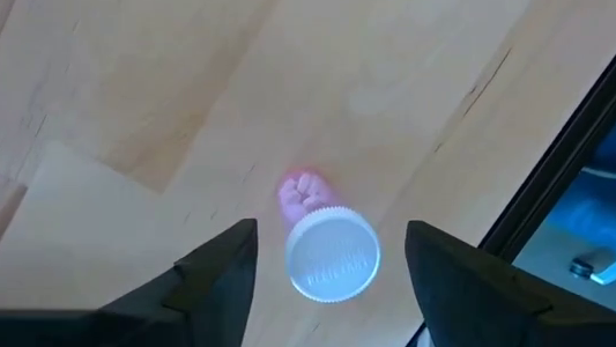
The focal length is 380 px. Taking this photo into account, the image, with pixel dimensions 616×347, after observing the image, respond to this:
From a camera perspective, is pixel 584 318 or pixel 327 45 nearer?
pixel 584 318

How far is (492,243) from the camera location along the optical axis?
0.628 feet

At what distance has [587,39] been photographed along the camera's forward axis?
17.2cm

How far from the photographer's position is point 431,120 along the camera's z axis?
6.68 inches

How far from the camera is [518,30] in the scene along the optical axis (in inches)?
6.51

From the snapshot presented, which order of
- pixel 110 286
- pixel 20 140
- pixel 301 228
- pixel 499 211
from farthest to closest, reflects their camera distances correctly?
1. pixel 499 211
2. pixel 110 286
3. pixel 20 140
4. pixel 301 228

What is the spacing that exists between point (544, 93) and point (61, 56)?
207mm

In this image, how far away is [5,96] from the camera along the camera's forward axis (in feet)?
0.45

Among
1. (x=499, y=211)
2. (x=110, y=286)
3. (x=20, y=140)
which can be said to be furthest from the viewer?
(x=499, y=211)

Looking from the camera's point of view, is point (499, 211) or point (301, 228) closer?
point (301, 228)

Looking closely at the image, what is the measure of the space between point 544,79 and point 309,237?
5.59 inches

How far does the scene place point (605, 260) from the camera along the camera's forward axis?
3.761 ft

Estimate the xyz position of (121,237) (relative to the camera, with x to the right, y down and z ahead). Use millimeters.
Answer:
(-80, 28, 160)

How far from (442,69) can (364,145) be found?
0.05 m

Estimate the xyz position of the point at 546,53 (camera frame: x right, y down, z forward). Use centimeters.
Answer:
(10.9, -5.5, 17.1)

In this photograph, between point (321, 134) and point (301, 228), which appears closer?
point (301, 228)

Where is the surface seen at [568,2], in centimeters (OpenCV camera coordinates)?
(11.6, -7.6, 16.6)

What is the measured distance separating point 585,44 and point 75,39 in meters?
0.22

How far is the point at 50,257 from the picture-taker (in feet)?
0.51

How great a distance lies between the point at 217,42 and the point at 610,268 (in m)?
1.39

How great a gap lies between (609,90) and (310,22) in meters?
0.15

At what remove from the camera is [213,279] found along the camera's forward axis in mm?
69

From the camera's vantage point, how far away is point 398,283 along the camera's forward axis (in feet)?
0.62
